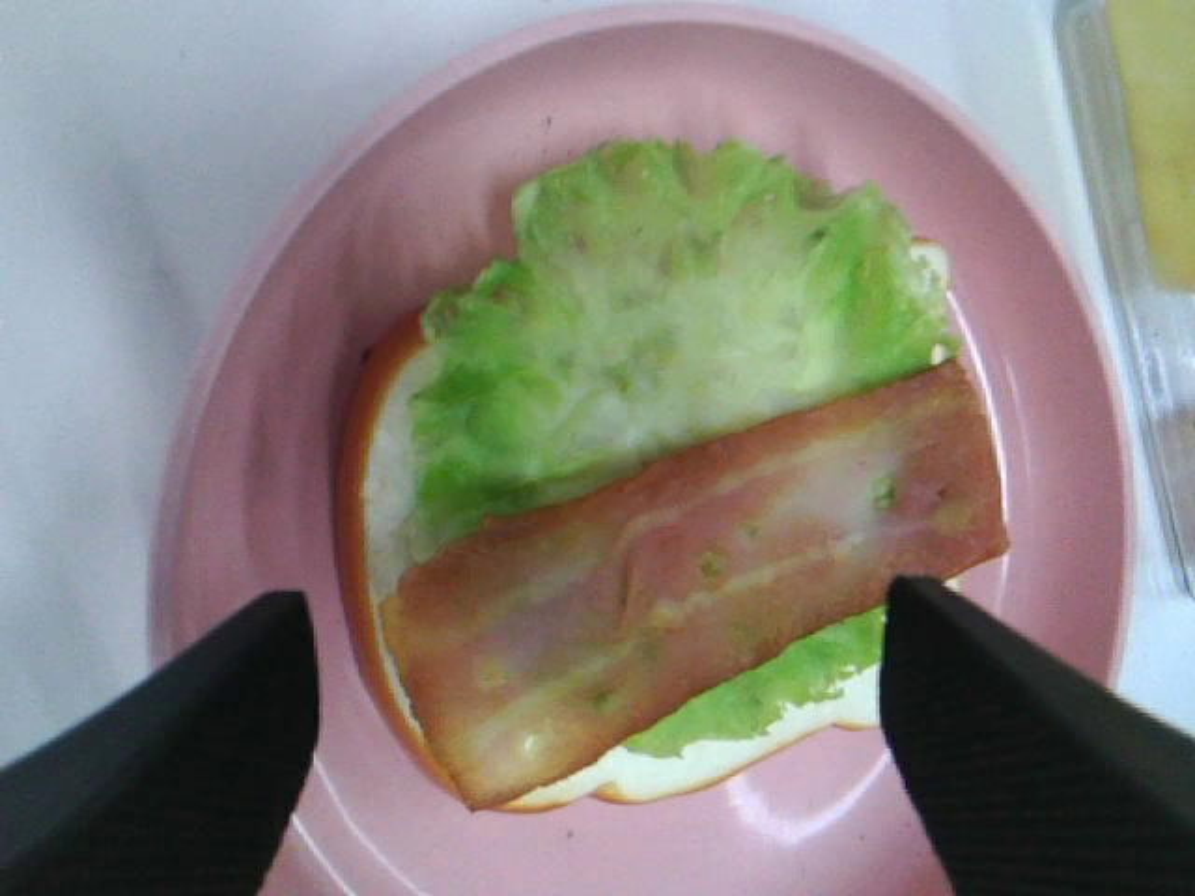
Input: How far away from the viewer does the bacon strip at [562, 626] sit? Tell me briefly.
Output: About 6.2 inches from the camera.
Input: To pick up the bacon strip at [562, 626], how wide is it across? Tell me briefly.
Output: 1.7 inches wide.
